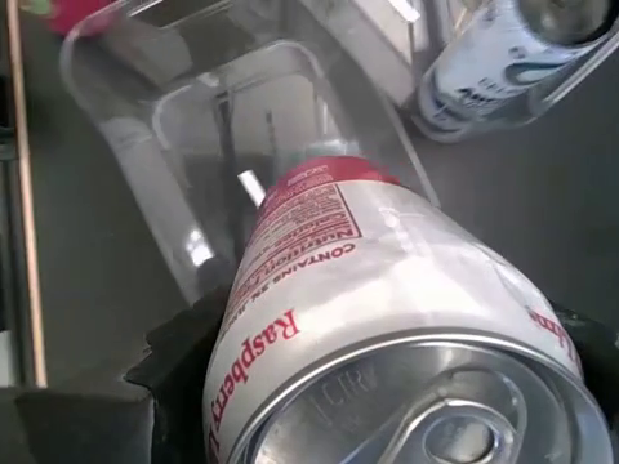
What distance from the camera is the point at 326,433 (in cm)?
6.9

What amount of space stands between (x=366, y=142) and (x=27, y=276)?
29.8 cm

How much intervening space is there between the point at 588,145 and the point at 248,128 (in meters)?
0.29

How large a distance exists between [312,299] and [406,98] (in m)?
0.32

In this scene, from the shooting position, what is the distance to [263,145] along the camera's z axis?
1.139ft

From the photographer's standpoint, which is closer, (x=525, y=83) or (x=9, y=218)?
(x=525, y=83)

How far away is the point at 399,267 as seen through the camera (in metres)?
0.07

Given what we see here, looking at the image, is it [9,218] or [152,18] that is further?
[9,218]

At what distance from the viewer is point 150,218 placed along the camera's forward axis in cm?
34.5

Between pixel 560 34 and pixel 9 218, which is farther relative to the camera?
pixel 9 218

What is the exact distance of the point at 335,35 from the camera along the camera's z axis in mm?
349

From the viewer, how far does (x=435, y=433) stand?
0.07 metres

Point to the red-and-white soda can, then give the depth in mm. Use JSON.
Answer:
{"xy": [382, 309], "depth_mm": 65}

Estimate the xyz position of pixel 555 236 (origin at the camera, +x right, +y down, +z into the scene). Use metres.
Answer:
(0.212, 0.004, 0.352)

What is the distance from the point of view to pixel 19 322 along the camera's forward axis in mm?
343

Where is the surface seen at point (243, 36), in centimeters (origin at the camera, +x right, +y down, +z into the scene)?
(-4.9, -14.6, 31.4)

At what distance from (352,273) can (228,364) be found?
0.084ft

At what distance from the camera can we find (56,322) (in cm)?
34.5
